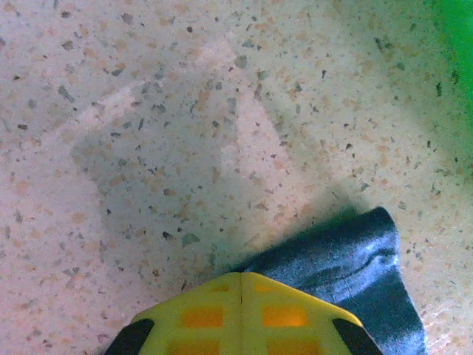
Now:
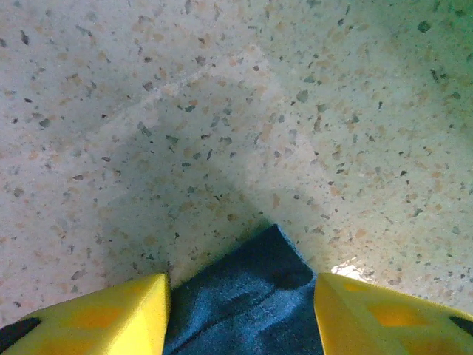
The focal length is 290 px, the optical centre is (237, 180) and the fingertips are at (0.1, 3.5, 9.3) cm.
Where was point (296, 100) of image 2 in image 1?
[234, 65]
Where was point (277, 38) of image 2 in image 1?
out of view
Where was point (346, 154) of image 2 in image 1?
[290, 126]
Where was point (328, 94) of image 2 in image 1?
[268, 60]
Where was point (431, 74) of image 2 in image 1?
[375, 43]
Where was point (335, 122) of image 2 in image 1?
[276, 90]
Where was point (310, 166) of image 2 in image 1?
[251, 138]
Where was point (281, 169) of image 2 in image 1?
[220, 141]
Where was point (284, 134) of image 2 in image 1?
[223, 102]
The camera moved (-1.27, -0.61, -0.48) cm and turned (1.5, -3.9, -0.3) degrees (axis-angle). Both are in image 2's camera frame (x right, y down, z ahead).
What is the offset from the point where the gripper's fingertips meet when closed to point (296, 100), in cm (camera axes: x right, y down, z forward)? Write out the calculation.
In image 1: (234, 65)
Lens distortion: small
With the camera's turn undone = (234, 65) rotated by (-1.5, 3.9, 0.3) degrees = (254, 74)
Disparity in x = 254 - 296 = -42 px
Pixels from centre = 254 - 237 = 17 px
Depth = (focal length · move right - pixels from centre · move ahead) / disparity = (290 · (-1.27) - 17 · (-0.48)) / (-42) = (-368.3 - (-8.16)) / (-42) = -360.14 / (-42) = 8.6 cm
Right of the camera = (x - centre x) · depth / focal length = (296 - 237) · 8.6 / 290 = 1.7 cm
Down from the camera = (y - centre y) · depth / focal length = (100 - 180) · 8.6 / 290 = -2.4 cm
From the fingertips = (right, down, depth) - fingertips = (1.7, -2.4, 8.6) - (0.1, 3.5, 9.3) = (1.6, -5.9, -0.7) cm
Between the fingers? no
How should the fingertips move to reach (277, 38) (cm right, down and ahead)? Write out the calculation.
In image 1: out of view, so can't triangulate
Depth by eye ≈ 8.2 cm
Right of the camera = (x - centre x) · depth / focal length = (277 - 237) · 8.2 / 290 = 1.1 cm
Down from the camera = (y - centre y) · depth / focal length = (38 - 180) · 8.2 / 290 = -4.0 cm
From the fingertips = (right, down, depth) - fingertips = (1.1, -4.0, 8.2) - (0.1, 3.5, 9.3) = (1.0, -7.5, -1.1) cm
Between the fingers? no
